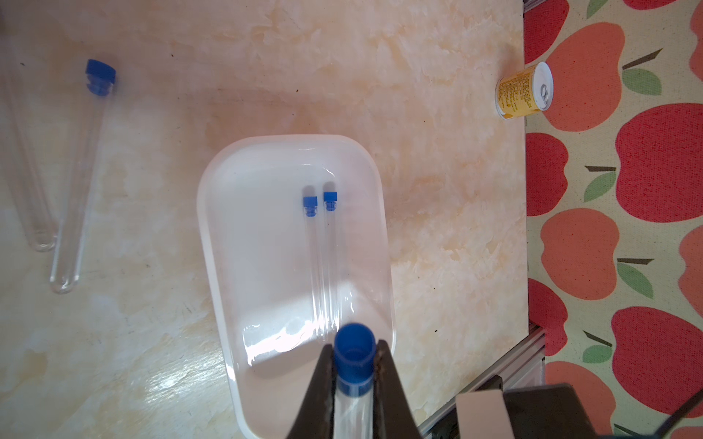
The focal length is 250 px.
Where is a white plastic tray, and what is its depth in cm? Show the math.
Position in the image: (259, 235)
Endpoints: (211, 294), (390, 274)
Span in the image = sqrt((390 - 211)^2 + (294 - 274)^2) = 180 px
True span: about 16.6 cm
Distance from the camera = focal length * true span / span in the image = 250 * 16.6 / 180 = 23.1 cm
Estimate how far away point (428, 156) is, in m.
0.377
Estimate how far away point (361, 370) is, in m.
0.081
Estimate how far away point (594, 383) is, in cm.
54.6
